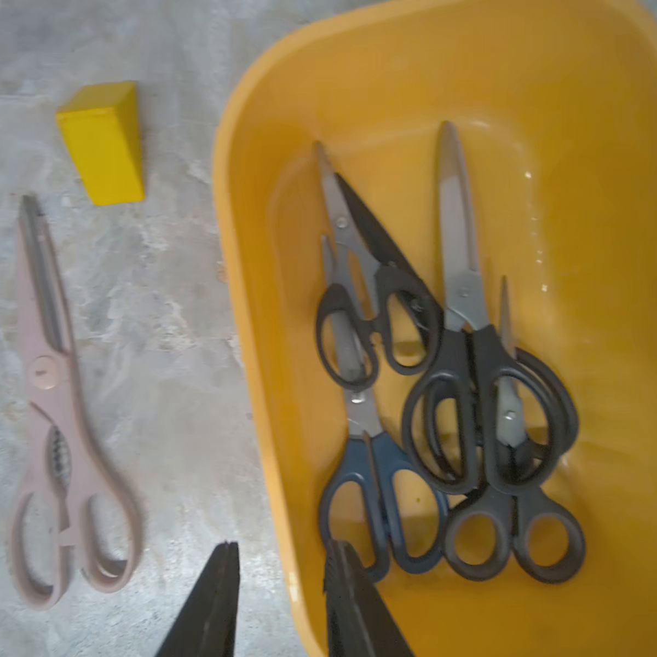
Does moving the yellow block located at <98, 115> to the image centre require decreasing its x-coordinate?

no

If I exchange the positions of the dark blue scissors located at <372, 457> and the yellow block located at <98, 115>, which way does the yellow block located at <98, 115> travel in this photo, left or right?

right

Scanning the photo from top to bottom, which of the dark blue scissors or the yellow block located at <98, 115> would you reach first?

the yellow block

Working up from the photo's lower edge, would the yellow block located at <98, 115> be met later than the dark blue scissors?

yes

